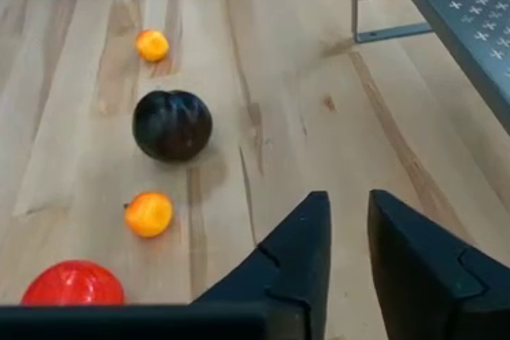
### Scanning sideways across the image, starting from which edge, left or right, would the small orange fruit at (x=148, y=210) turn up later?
Right.

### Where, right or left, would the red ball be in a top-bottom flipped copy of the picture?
Left.

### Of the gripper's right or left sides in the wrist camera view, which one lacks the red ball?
Right.

